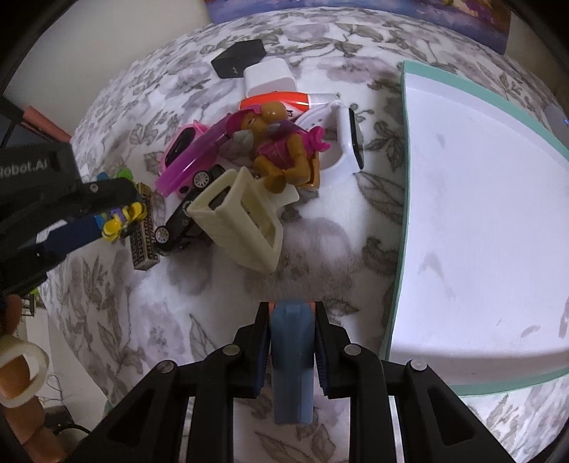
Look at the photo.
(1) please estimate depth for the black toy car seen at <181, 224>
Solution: 12.3 cm
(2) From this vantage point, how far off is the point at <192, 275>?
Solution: 14.6 cm
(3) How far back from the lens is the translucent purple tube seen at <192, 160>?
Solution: 13.9 cm
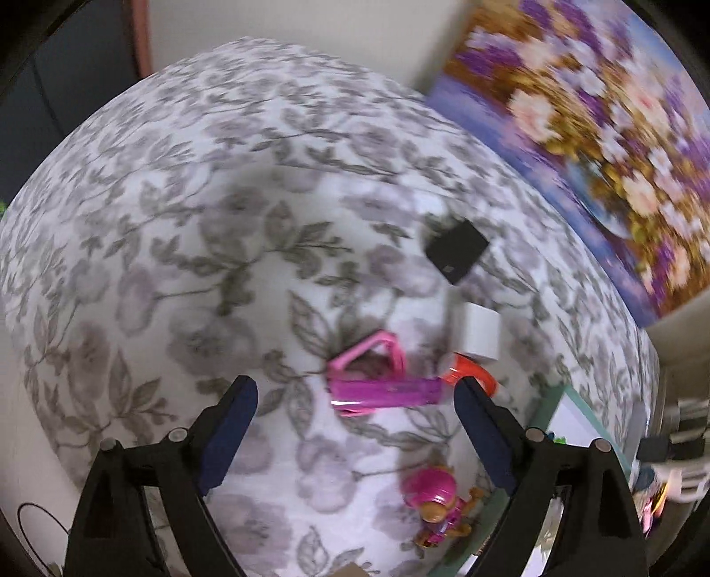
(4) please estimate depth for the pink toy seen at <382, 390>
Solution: 17.2 cm
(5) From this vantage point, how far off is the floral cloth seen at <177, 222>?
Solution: 20.3 cm
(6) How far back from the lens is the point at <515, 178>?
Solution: 31.9 cm
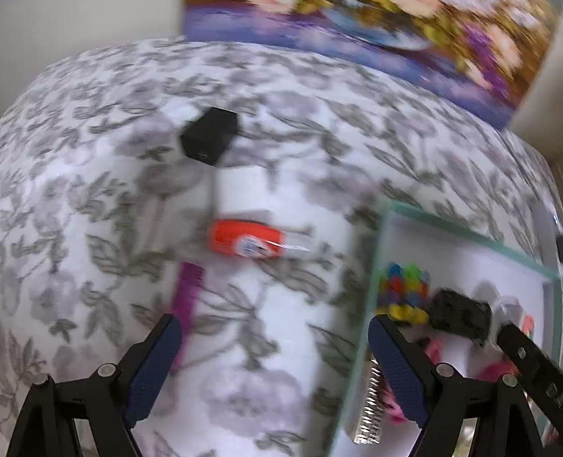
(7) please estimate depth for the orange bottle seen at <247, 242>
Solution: 18.0 cm
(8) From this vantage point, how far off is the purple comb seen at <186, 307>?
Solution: 17.1 cm
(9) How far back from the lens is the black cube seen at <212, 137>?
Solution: 21.0 cm
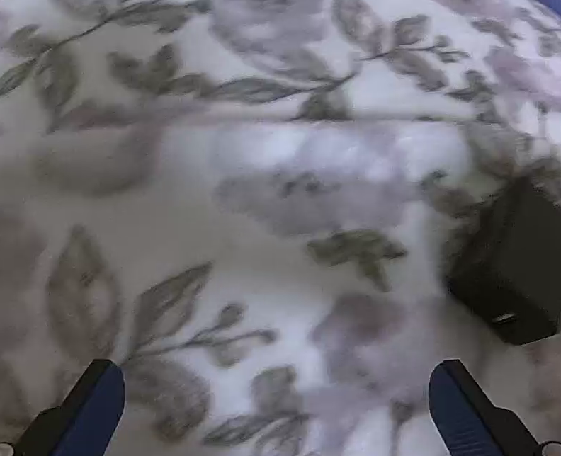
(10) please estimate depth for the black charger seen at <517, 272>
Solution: 13.2 cm
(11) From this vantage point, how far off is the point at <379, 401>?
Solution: 13.8 cm
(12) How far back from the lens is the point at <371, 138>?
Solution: 16.0 cm
